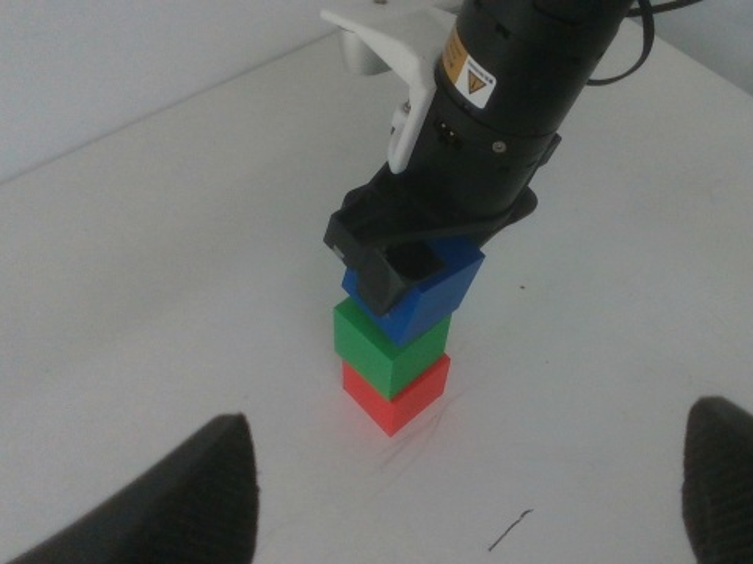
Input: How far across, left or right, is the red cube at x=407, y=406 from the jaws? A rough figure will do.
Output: 3 cm left
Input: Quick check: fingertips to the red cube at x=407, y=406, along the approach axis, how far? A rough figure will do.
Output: around 31 cm
